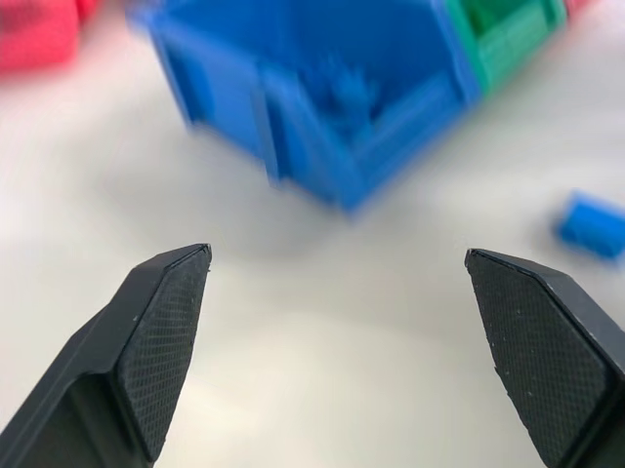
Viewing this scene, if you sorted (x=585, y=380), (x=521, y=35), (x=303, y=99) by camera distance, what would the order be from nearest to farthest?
(x=585, y=380), (x=303, y=99), (x=521, y=35)

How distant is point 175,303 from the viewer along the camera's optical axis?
76 millimetres

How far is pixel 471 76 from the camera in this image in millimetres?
220

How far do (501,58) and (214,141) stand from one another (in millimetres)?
195

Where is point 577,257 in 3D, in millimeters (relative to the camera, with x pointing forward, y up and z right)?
(180, -11, 126)

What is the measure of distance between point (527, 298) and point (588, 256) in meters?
0.137

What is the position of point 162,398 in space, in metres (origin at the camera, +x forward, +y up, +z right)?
(0.070, -0.030, -0.027)

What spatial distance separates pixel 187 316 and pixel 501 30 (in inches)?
10.12

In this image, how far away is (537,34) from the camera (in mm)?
258

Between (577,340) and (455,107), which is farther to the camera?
(455,107)

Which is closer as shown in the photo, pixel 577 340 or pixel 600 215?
pixel 577 340

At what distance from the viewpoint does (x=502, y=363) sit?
0.083 m

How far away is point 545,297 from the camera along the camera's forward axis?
0.070 metres

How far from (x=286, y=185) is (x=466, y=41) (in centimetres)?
13.2

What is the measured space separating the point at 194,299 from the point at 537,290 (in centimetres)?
7.2

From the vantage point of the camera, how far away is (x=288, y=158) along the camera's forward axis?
0.214 meters

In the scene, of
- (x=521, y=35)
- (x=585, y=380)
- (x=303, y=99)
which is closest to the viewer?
(x=585, y=380)

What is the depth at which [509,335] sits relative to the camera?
81 millimetres

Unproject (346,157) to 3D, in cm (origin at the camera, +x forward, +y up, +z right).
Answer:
(18.1, 3.7, 1.6)

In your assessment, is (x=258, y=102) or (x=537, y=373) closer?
(x=537, y=373)

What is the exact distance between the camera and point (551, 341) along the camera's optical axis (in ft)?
0.224

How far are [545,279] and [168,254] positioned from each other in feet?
0.260

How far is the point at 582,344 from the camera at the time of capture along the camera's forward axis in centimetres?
6.2
